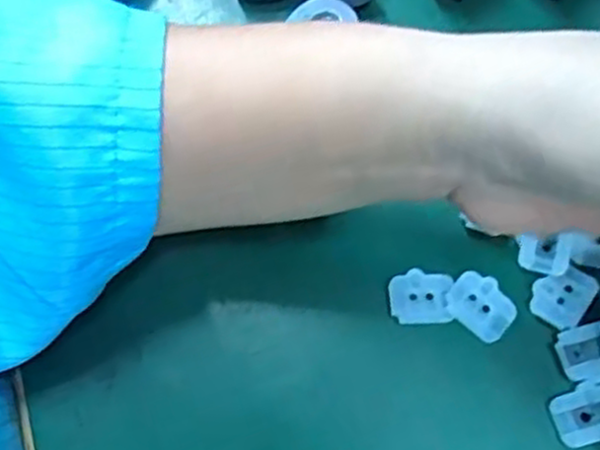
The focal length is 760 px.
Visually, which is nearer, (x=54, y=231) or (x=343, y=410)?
(x=54, y=231)

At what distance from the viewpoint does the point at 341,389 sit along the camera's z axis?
0.857ft

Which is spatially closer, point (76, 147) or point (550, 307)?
point (76, 147)

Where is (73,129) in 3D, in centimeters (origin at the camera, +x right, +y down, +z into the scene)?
(-5.9, -2.5, 19.8)

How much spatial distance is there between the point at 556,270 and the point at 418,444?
7.4 centimetres

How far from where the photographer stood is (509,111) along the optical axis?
0.565 feet

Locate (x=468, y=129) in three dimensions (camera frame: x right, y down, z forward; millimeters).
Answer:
(39, -22, 179)

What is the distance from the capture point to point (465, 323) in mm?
249

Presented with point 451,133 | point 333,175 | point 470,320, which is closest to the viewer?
point 451,133

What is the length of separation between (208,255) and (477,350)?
95mm

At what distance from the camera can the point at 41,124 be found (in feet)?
0.64

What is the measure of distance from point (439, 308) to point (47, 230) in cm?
12.4

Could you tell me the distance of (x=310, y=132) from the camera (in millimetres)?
195

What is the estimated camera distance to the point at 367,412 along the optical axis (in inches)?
10.28

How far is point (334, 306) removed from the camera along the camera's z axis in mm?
259

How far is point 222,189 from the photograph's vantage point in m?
0.21

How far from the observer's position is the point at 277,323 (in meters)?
0.26

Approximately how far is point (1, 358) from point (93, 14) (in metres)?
0.11

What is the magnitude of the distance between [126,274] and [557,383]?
0.15m

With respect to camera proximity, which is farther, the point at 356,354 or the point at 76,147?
the point at 356,354

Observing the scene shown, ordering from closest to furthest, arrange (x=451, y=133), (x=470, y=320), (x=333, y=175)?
(x=451, y=133) < (x=333, y=175) < (x=470, y=320)

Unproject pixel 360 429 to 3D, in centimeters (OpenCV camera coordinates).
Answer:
(2.1, 7.0, 26.2)
